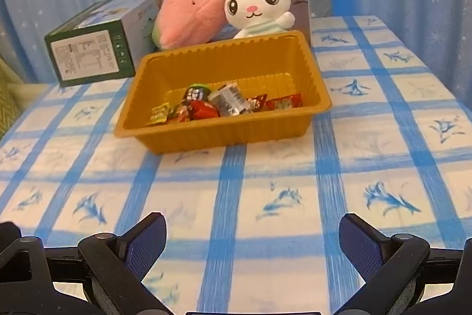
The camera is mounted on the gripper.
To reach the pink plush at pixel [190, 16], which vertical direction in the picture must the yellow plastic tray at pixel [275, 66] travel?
up
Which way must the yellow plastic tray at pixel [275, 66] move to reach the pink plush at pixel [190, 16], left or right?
left
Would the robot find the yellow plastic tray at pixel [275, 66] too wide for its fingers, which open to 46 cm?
no
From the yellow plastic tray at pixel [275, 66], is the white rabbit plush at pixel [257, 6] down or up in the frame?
up
